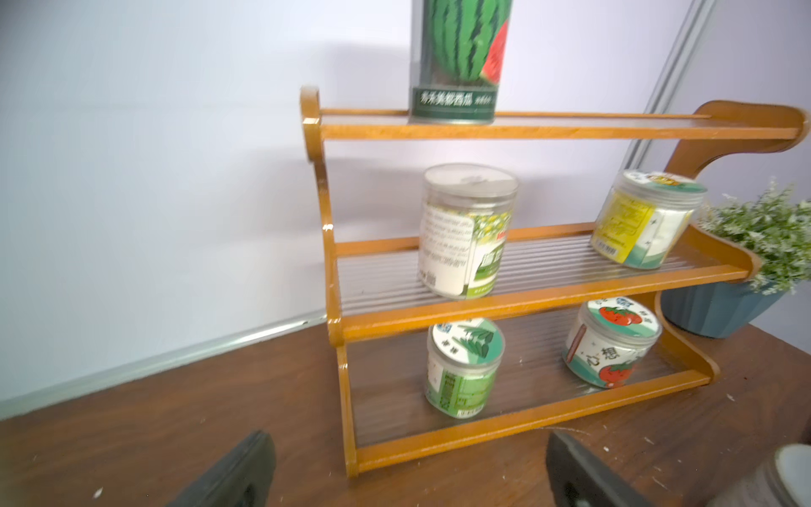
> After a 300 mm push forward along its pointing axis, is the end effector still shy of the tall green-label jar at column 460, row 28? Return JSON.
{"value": false}
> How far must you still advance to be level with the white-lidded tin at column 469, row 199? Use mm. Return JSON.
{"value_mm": 167}
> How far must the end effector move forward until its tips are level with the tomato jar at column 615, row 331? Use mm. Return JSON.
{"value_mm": 202}
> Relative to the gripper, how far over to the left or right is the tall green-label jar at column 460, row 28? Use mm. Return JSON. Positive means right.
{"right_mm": 36}
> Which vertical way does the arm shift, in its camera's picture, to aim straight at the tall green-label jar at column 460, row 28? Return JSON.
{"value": "up"}
